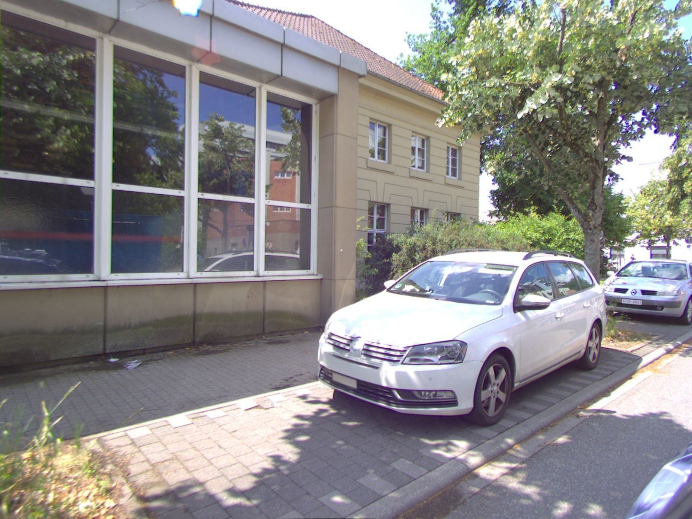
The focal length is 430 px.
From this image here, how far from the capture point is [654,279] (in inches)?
389

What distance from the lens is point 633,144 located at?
9.14 metres

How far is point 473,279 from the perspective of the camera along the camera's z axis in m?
5.77

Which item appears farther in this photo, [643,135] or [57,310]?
[643,135]

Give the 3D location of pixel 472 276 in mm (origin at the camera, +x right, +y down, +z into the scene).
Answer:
(1628, 204, 5570)

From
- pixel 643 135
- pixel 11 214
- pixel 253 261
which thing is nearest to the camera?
pixel 11 214

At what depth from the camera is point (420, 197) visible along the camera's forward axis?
61.7 feet

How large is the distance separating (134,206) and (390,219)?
12697 millimetres

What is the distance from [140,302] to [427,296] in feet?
12.3

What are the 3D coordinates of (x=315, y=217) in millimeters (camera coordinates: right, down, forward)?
(-572, -740, 7864)

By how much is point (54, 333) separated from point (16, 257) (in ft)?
3.08

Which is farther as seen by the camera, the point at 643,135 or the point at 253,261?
the point at 643,135

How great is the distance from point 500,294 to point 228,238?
505 centimetres

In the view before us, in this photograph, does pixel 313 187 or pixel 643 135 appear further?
pixel 643 135

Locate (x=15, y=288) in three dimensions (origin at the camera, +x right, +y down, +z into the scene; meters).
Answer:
(-3.71, 0.32, 4.71)

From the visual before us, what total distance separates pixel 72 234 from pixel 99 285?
717 millimetres

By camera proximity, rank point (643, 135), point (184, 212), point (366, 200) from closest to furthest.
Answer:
point (184, 212) < point (643, 135) < point (366, 200)

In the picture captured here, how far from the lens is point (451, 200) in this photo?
2038cm

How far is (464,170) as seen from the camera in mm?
21116

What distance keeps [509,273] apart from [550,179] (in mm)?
4752

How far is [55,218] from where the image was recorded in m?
5.14

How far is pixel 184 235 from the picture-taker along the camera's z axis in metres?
6.21

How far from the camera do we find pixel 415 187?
18.6 meters
